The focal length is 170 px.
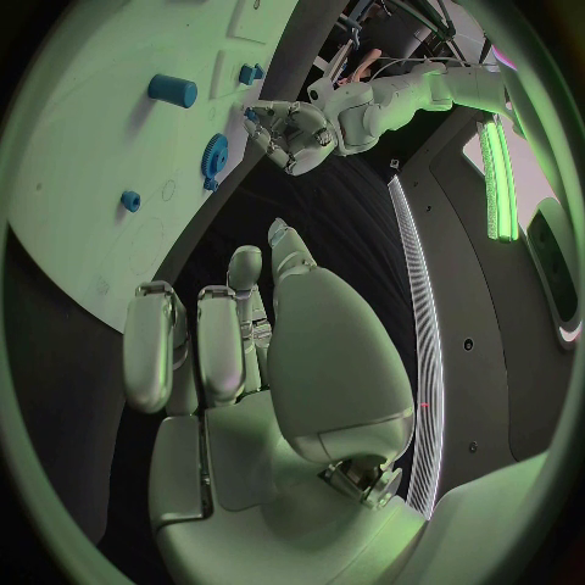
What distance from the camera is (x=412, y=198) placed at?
1.846 m

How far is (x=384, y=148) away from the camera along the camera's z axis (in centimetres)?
226.4

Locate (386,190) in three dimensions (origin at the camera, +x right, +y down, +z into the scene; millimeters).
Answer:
(1714, -1409, 2325)

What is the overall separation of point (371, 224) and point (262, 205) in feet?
3.559

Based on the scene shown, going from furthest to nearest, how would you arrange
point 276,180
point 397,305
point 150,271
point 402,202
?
point 402,202
point 397,305
point 276,180
point 150,271

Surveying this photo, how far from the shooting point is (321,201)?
107.9 cm

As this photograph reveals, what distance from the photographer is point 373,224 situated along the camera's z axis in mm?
1410

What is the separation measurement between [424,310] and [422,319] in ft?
0.270

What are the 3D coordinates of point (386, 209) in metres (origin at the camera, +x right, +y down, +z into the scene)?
(1.340, -0.903, 1.871)

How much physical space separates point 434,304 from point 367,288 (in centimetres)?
80.1

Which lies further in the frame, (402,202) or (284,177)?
(402,202)

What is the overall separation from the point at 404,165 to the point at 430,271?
2.177 m

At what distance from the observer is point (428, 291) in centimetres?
121.5

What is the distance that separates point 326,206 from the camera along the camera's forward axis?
3.563 feet

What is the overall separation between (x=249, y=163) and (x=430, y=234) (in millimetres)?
1985

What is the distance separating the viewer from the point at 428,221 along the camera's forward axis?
1468 mm

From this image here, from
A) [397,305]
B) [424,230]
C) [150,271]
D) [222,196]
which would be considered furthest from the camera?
[424,230]

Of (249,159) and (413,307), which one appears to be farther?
(413,307)

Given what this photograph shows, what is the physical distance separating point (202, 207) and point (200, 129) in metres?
0.152

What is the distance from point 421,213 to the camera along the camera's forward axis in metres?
1.608

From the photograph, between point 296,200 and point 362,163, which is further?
point 362,163

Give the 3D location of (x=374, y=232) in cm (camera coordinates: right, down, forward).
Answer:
(80.9, -44.9, 136.2)

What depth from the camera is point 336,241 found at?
1.003 metres
